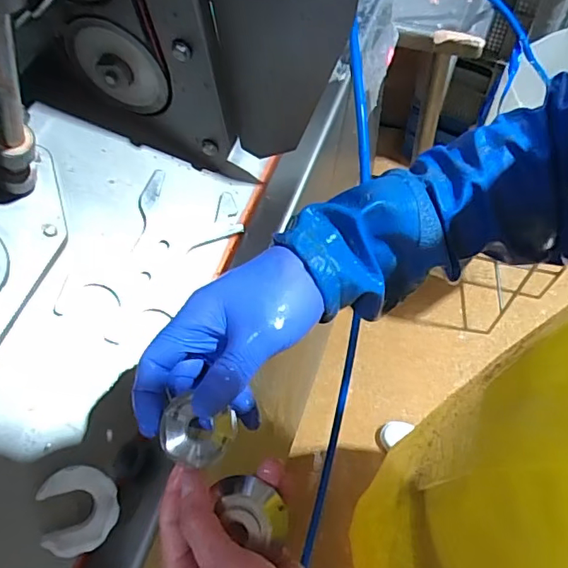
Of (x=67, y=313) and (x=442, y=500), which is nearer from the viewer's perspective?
(x=442, y=500)

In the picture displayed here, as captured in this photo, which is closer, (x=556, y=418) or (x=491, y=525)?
(x=556, y=418)

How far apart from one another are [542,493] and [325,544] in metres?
1.141

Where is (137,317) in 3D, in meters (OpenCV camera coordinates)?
(-0.145, 0.033, 0.500)

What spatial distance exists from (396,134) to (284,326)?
5.438ft

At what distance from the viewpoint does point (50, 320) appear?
46.6 cm

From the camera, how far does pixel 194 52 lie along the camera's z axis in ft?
1.474

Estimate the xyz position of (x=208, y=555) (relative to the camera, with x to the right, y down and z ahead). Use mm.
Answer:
(-43, 156, 292)

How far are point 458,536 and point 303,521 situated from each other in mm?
1044

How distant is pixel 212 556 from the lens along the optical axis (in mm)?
292

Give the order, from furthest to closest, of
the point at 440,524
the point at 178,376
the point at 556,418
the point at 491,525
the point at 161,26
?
1. the point at 161,26
2. the point at 440,524
3. the point at 178,376
4. the point at 491,525
5. the point at 556,418

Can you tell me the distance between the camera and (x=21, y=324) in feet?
1.490

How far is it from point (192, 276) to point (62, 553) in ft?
0.891

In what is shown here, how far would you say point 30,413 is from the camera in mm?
442

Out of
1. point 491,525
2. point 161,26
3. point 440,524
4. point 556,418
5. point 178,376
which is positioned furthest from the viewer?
point 161,26

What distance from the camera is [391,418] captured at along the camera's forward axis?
1390mm

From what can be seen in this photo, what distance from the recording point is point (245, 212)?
1.905 ft

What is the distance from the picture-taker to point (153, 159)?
0.557m

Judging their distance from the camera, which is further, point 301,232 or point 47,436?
point 47,436

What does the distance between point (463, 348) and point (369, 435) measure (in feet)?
1.256

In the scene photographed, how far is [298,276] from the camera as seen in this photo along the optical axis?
1.068 feet

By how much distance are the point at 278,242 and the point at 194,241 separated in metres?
0.228

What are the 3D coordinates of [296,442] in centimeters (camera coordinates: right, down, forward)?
(3.5, 43.4, 138.1)
